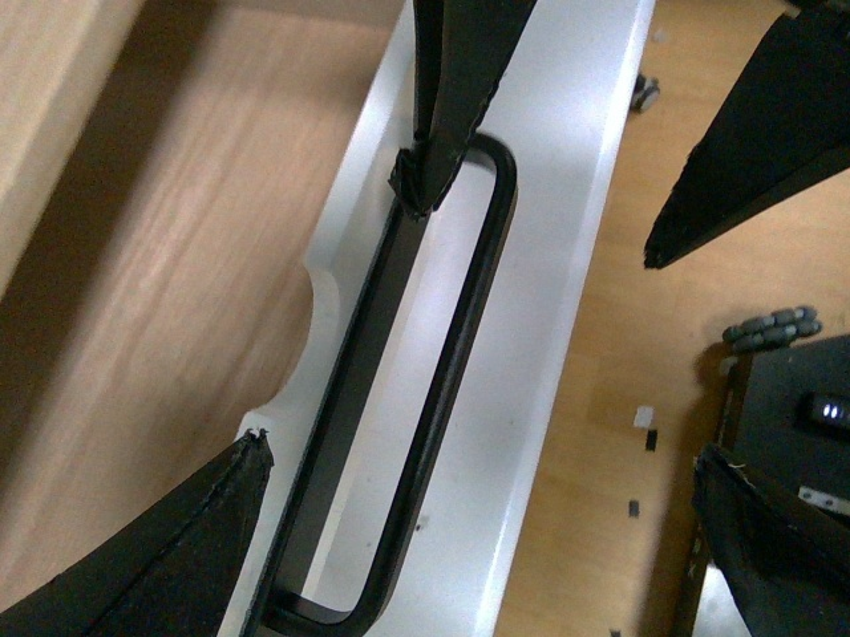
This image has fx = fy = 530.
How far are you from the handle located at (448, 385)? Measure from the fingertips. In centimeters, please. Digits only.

5.4

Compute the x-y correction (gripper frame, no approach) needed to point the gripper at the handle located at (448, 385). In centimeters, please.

left by 0.2; down by 2.3

